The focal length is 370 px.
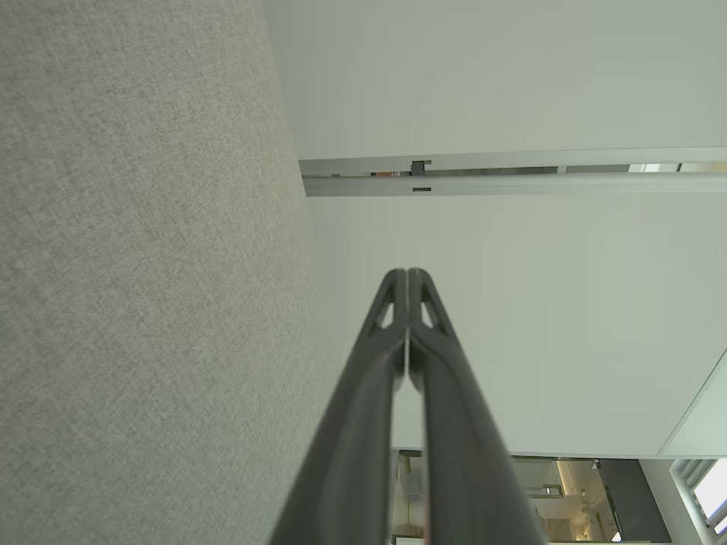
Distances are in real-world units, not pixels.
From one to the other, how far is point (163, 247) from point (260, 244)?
99mm

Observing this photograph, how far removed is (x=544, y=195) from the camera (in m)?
0.615

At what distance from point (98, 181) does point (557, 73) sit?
604mm

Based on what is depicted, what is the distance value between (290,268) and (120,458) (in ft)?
0.663

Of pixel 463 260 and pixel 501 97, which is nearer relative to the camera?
pixel 501 97

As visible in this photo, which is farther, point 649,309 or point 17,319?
point 649,309

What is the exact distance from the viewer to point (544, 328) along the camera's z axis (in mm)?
777

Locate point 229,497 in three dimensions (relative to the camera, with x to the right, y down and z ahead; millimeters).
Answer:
(-88, 150, 253)

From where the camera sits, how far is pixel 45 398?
0.144 metres

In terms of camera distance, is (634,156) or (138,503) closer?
(138,503)

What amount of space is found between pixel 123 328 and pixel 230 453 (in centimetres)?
12.5

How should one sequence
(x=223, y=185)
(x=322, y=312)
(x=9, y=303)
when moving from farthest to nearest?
1. (x=322, y=312)
2. (x=223, y=185)
3. (x=9, y=303)

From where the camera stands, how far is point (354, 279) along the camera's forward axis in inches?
32.24

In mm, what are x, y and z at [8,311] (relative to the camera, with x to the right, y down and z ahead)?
(-121, 13, 131)

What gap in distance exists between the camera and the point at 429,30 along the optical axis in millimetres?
511

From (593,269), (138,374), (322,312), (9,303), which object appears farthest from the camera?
(593,269)

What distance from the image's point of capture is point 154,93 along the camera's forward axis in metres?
0.189

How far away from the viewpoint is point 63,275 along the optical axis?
0.489ft

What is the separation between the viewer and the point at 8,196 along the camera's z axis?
0.129 m

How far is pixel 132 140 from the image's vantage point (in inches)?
6.96

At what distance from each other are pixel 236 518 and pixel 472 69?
614 millimetres

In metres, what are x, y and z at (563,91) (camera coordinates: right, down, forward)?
(0.312, -0.282, 0.532)

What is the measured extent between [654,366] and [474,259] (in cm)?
52.2
